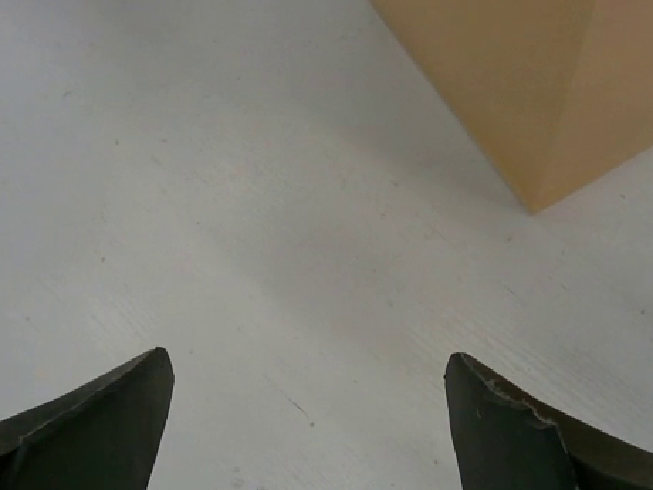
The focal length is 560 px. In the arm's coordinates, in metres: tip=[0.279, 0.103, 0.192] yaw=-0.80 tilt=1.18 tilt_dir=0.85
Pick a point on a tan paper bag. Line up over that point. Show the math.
Tan paper bag: pixel (568, 60)
Where the gripper would land: (376, 421)
Gap right in the picture ≈ 0.087 m
Gap up in the picture ≈ 0.117 m
Picture right, in the arm's axes = (cos(yaw), sin(yaw)) = (cos(-0.80), sin(-0.80)) = (0.697, -0.717)
Picture up, in the arm's axes = (-sin(yaw), cos(yaw)) = (0.717, 0.697)
Move = gap right × picture right + gap up × picture up = 0.087 × (0.697, -0.717) + 0.117 × (0.717, 0.697) = (0.145, 0.019) m
New position = tip + move = (0.279, 0.103) + (0.145, 0.019) = (0.424, 0.122) m
Length of the move = √(0.145² + 0.019²) = 0.146 m
Lined up before the move (within 0.02 m)? 0.146 ≥ 0.02, so no
